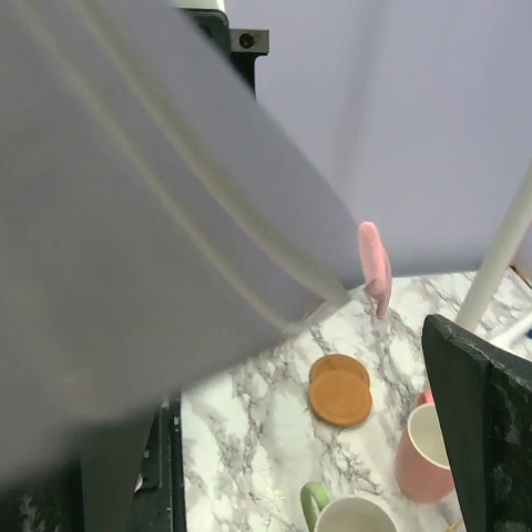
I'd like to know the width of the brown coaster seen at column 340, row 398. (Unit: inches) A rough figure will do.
around 3 inches

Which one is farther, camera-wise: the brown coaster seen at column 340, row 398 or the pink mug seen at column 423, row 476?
the brown coaster

